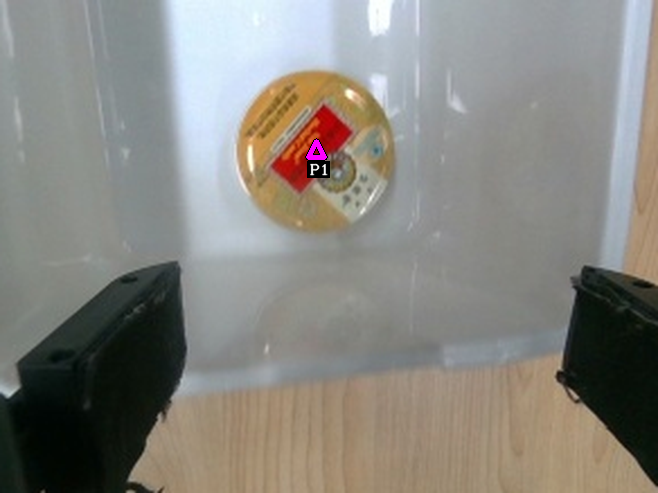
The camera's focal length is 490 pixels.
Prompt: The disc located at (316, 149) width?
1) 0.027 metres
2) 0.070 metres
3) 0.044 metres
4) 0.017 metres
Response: 2) 0.070 metres

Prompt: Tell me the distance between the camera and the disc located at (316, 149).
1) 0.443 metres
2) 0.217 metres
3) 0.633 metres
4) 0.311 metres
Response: 2) 0.217 metres

